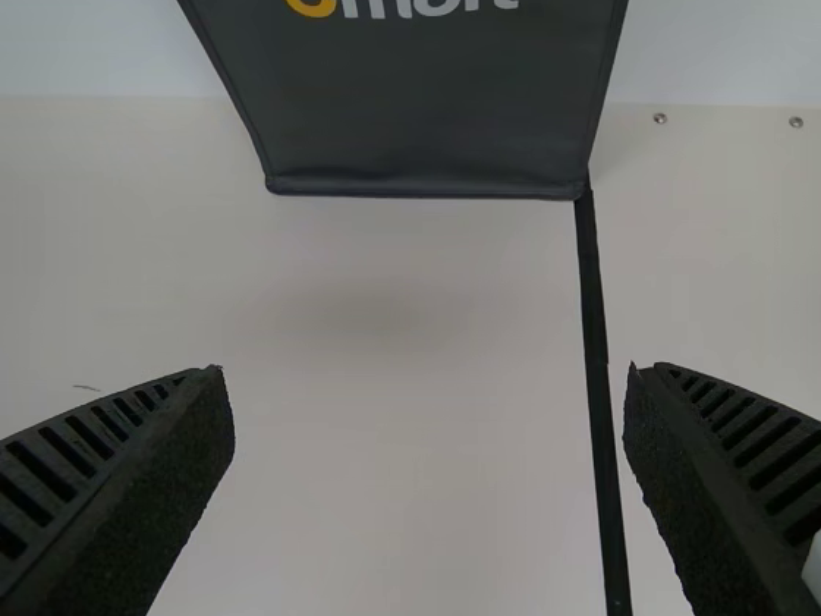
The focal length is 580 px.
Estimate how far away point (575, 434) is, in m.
0.443
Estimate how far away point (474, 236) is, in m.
0.518
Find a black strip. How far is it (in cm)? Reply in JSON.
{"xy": [588, 250], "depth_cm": 51.5}
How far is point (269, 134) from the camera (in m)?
0.476
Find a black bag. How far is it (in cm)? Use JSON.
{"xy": [370, 94], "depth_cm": 43.3}
